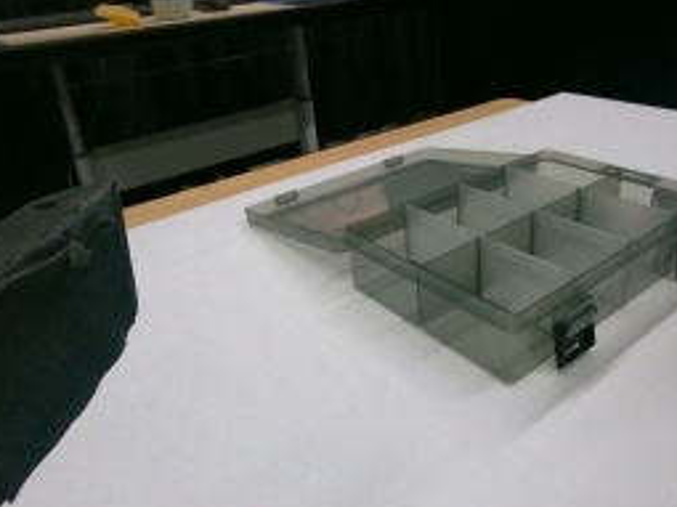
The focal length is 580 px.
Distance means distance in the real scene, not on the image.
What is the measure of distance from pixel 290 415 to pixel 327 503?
0.052 meters

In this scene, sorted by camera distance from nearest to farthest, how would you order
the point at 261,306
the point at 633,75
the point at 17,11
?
the point at 261,306, the point at 633,75, the point at 17,11

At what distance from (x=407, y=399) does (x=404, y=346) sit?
0.040 m

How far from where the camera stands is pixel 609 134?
0.598 meters

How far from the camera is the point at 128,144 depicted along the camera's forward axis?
172.3cm

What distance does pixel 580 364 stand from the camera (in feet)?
0.911

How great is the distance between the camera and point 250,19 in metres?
1.297

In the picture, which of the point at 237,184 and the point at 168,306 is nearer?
the point at 168,306

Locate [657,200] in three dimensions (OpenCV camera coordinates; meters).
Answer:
(0.208, -0.035, 0.362)

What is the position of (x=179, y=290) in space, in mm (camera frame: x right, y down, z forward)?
(-102, 24, 381)

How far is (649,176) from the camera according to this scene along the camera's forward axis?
0.373m

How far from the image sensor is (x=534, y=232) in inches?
13.48

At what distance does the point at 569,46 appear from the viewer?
1.089 meters

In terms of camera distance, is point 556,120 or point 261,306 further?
point 556,120

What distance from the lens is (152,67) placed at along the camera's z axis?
1830 mm

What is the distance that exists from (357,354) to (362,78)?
2.093m

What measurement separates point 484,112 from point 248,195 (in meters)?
0.408

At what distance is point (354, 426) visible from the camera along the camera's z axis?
0.260m

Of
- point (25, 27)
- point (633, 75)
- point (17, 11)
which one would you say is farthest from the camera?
point (17, 11)

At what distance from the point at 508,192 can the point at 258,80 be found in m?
1.765

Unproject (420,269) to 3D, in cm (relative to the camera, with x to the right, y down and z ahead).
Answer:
(4.2, 0.8, 29.3)

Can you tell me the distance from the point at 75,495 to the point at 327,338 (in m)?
0.136

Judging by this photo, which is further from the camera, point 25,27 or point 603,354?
point 25,27
